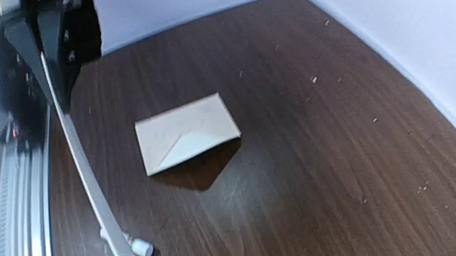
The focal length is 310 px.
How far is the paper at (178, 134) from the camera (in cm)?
52.4
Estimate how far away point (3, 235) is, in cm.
46.3
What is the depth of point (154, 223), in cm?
43.9
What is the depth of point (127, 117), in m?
0.58
